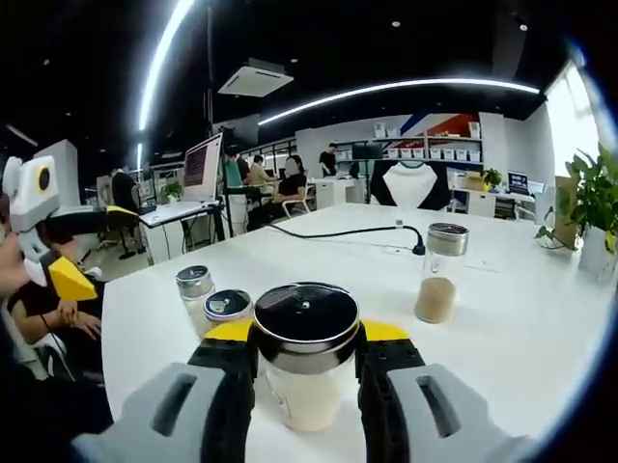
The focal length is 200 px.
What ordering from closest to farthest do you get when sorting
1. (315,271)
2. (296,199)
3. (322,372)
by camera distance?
(322,372) < (315,271) < (296,199)

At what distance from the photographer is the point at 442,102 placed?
3331 mm

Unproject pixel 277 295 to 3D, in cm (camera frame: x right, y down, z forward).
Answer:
(-1.6, 3.7, 11.0)

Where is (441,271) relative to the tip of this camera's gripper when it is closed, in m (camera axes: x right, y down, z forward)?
(0.146, -0.008, 0.068)

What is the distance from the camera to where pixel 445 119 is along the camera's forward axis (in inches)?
136.18

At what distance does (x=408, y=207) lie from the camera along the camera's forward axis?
96.3 centimetres

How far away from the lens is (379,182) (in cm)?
111.0

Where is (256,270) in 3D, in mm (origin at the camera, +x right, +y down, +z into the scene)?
(-103, 82, 408)

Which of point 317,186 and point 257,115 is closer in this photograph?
point 257,115

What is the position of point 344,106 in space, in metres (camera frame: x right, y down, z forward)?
(1.047, -3.415, 4.768)

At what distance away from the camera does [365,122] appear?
4.76m

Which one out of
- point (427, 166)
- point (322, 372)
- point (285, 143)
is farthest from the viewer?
point (285, 143)

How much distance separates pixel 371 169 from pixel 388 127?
6.300 feet

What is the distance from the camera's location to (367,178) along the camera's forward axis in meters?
3.73

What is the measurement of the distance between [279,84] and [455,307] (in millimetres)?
3583

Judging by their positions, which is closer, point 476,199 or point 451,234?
point 451,234

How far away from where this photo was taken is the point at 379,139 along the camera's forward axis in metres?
4.59

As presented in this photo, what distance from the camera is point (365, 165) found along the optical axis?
3635 millimetres

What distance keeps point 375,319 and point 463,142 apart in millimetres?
5039

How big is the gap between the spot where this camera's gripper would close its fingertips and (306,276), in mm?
247

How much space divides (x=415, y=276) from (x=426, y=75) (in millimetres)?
3998

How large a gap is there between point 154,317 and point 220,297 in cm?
20.7

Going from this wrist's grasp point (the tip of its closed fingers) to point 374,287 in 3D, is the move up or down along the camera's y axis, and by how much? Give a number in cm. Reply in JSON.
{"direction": "down", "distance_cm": 3.9}

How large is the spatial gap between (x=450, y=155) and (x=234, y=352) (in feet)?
16.56

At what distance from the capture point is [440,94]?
3.15 m

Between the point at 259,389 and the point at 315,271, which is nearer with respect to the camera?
the point at 259,389

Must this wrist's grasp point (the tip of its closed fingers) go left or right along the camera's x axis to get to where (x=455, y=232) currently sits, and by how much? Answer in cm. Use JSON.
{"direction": "right", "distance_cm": 15.6}
